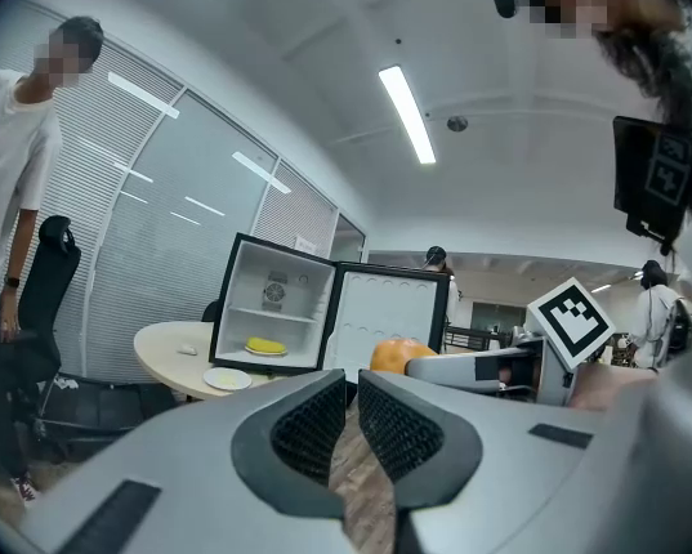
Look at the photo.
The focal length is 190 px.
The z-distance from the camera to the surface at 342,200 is 2.71 m.
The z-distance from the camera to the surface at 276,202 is 1.87 m.
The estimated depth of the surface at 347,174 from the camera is 2.75 m.
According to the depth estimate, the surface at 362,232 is 3.19 m from the camera.
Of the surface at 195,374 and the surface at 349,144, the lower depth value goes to the surface at 195,374.
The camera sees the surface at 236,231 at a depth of 1.56 m.
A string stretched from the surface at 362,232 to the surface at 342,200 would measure 0.70 m.
